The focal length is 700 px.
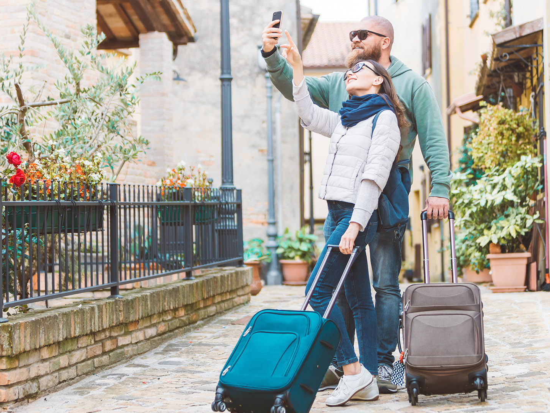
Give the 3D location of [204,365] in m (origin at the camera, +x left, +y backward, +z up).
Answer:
(0.51, -5.06, -1.14)

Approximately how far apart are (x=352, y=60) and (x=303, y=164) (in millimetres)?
11566

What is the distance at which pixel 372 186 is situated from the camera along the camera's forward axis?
3567 mm

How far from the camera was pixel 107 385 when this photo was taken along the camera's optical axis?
14.7 feet

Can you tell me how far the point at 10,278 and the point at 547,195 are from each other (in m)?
6.12

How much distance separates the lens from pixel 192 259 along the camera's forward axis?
684cm

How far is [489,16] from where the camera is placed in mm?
11682

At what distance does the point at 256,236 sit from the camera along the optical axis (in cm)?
1389

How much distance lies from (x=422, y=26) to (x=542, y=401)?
58.2 ft

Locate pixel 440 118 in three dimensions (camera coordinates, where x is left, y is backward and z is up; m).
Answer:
(-0.94, -3.94, 0.50)

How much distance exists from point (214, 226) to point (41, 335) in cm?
371

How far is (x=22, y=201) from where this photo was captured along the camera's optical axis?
4122 mm

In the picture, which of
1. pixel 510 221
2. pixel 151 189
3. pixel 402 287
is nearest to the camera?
pixel 151 189

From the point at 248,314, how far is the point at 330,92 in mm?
4063

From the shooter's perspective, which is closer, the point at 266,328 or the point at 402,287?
the point at 266,328

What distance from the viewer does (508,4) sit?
10.8 metres

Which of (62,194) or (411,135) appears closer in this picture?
(411,135)

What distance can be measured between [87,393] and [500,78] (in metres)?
8.11

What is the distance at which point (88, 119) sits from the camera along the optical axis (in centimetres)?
641

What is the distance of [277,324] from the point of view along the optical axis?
3.28m

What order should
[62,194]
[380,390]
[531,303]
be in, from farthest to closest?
[531,303] → [62,194] → [380,390]

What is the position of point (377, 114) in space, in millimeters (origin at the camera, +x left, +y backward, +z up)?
(-535, -3653, 481)
